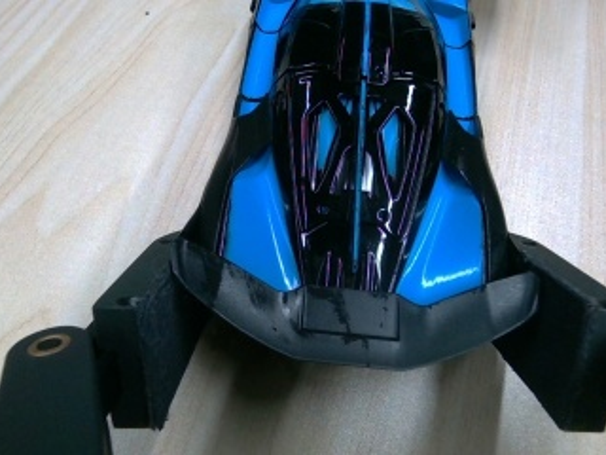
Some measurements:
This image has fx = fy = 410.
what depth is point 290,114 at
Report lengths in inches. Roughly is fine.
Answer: Close to 3 in.
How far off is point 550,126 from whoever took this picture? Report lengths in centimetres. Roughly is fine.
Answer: Its depth is about 13 cm.
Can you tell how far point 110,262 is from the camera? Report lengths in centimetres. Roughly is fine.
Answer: The depth is 11 cm.
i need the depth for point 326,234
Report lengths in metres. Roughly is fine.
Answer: I'd estimate 0.07 m.
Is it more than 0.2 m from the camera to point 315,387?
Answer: No
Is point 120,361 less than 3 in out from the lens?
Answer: Yes
